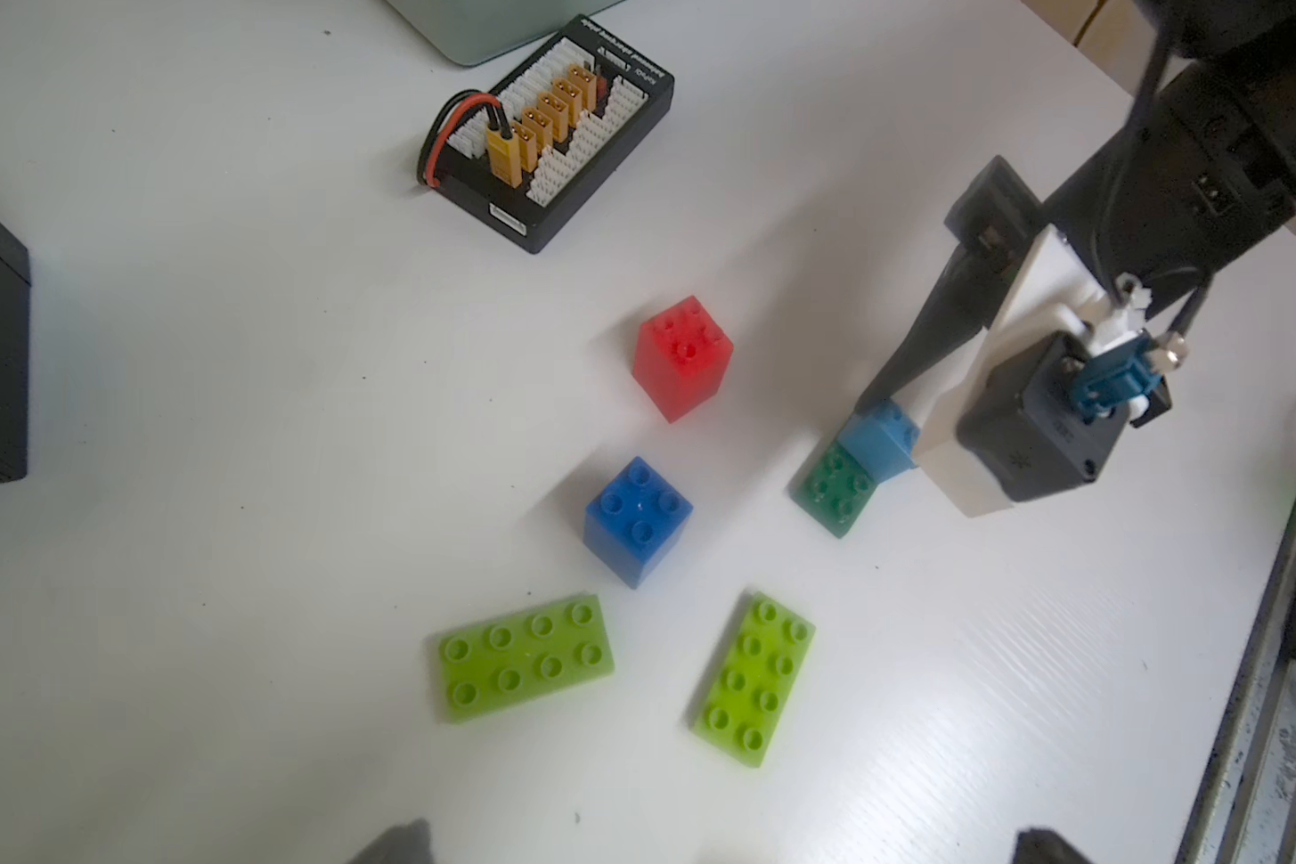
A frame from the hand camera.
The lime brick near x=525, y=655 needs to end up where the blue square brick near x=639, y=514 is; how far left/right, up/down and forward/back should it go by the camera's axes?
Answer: right 0.044 m, up 0.052 m, forward 0.003 m
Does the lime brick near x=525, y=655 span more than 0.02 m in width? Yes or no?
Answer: yes
